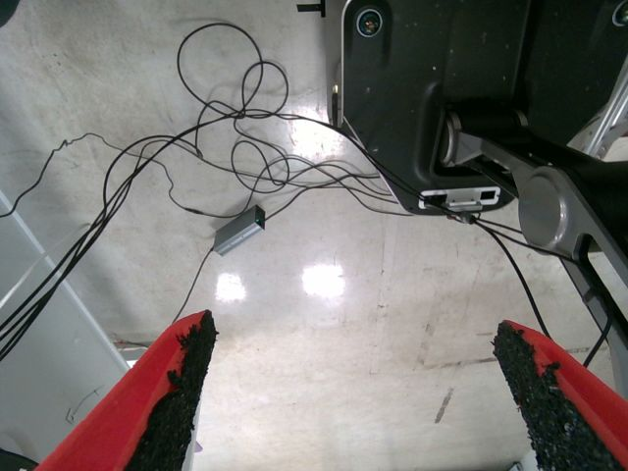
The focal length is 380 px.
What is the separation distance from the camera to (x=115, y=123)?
44.72 inches

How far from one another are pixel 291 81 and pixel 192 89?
11.17 inches

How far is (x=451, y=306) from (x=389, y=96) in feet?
4.487

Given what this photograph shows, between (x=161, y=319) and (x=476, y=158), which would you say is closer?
(x=476, y=158)

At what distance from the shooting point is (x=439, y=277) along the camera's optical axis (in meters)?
1.754

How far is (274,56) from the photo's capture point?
1035 mm

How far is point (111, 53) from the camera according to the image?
100.4 cm

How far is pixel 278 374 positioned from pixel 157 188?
142.5 centimetres

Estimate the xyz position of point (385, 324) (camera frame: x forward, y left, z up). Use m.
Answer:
(1.988, -0.336, -0.445)

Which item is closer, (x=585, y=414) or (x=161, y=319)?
(x=585, y=414)

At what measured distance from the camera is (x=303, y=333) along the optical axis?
199.8 cm

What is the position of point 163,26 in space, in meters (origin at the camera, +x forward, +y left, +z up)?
(0.969, 0.403, 0.544)

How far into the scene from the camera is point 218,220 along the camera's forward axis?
4.698 ft

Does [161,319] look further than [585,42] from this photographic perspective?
Yes

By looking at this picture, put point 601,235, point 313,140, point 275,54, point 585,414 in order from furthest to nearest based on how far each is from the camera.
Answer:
point 313,140
point 275,54
point 601,235
point 585,414

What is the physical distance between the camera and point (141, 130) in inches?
45.54

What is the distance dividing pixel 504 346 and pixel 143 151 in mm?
1286

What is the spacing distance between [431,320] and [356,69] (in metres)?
1.516

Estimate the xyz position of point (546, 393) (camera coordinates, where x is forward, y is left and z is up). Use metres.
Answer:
(0.078, -0.047, -0.032)

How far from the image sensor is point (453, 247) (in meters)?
1.622

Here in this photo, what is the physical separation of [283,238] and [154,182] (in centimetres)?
51.2

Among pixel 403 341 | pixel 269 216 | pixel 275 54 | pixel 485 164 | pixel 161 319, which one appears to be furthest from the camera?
pixel 403 341

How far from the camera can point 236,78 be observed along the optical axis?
42.15 inches
